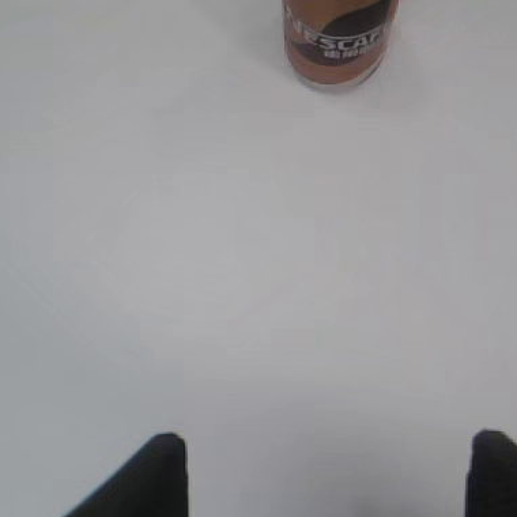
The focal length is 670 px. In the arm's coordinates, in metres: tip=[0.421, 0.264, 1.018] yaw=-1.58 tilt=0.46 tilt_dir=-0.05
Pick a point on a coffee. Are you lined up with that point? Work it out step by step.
Coffee: pixel (340, 41)
Where the gripper would land: (309, 400)
Offset right in the picture ≈ 0.011 m
Offset up in the picture ≈ 0.176 m
Picture right, in the arm's axes = (cos(yaw), sin(yaw)) = (cos(-1.58), sin(-1.58)) = (-0.009, -1.000)
Picture up, in the arm's axes = (-sin(yaw), cos(yaw)) = (1.000, -0.009)
Move = offset right · picture right + offset up · picture up = 0.011 · (-0.009, -1.000) + 0.176 · (1.000, -0.009) = (0.176, -0.013) m
Target = tip + move = (0.421, 0.264) + (0.176, -0.013) = (0.597, 0.251) m
Length of the move = √(0.176² + (-0.013)²) = 0.176 m
Lined up (within 0.02 m)? 0.176 ≥ 0.02, so no
